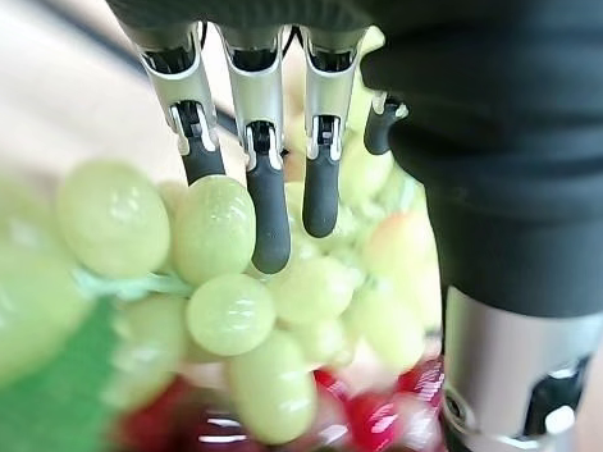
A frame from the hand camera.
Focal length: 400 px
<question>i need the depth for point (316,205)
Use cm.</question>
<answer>Around 15.4 centimetres.</answer>
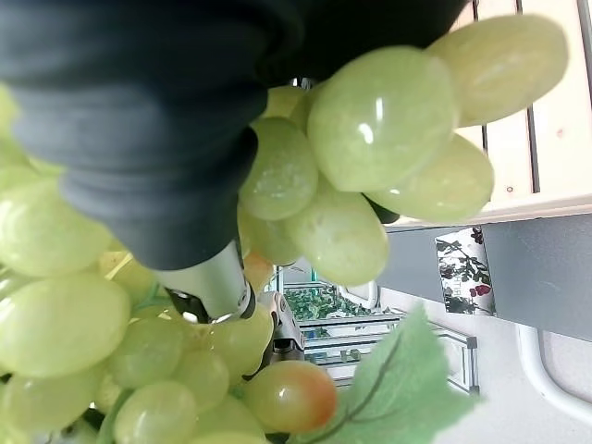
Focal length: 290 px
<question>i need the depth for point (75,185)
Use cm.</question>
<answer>Around 5.5 centimetres.</answer>
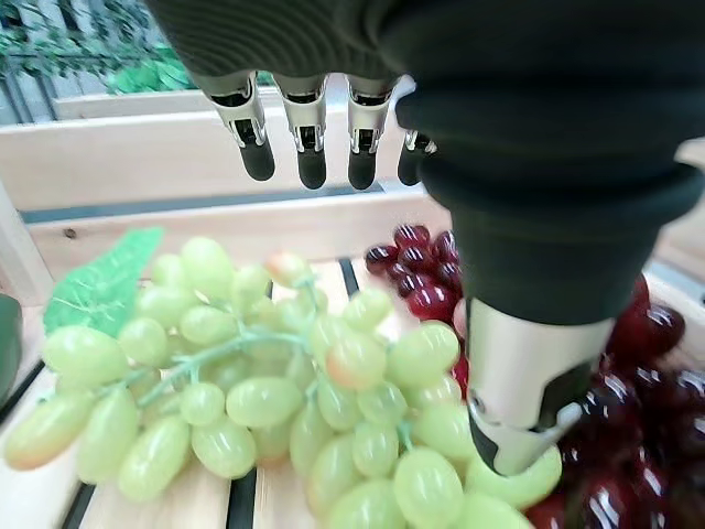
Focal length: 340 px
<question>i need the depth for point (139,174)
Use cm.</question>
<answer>Around 28.1 centimetres.</answer>
